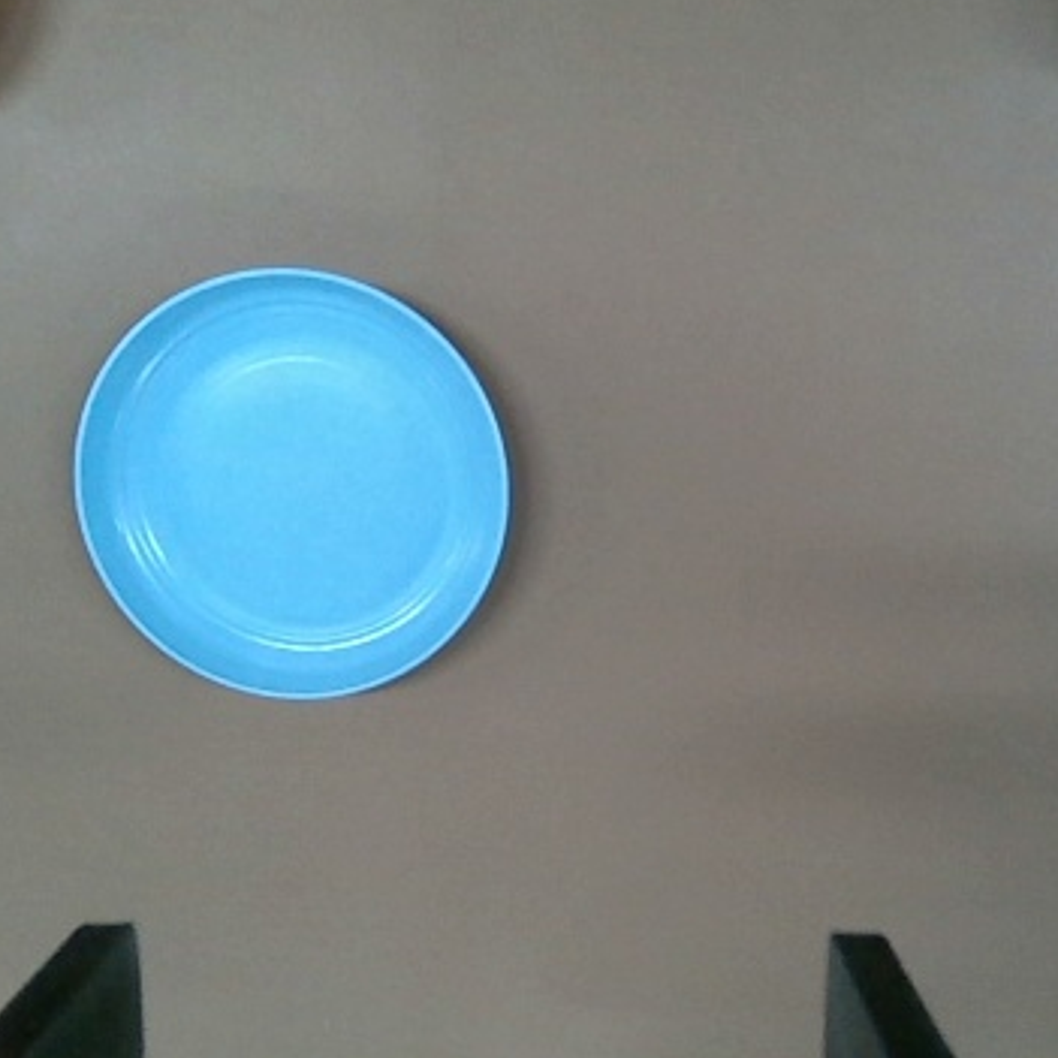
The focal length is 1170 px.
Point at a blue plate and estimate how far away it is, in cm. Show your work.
Position in the image: (293, 471)
Edge pixels: (76, 483), (507, 483)
Size in pixels = 507 − 76 = 431 px
Physical size ≈ 19.8 cm
Distance from the camera = focal length × physical size / size in pixels = 1170 × 19.8 / 431 = 53.7 cm
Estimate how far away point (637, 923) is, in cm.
59.7
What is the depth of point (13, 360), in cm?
54.5
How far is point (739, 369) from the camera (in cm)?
54.0
